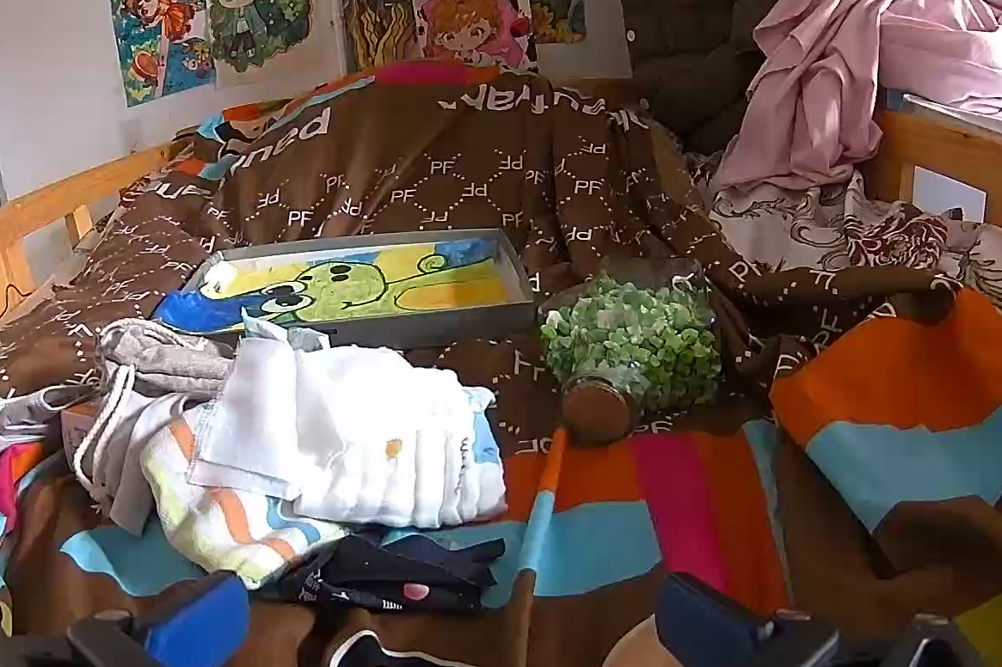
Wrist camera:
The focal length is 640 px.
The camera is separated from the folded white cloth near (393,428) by 35.2 centimetres.
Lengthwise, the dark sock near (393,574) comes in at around 9.4 centimetres.
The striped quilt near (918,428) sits 28.8 centimetres from the camera.
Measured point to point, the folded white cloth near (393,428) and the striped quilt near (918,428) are 30.0 centimetres apart.
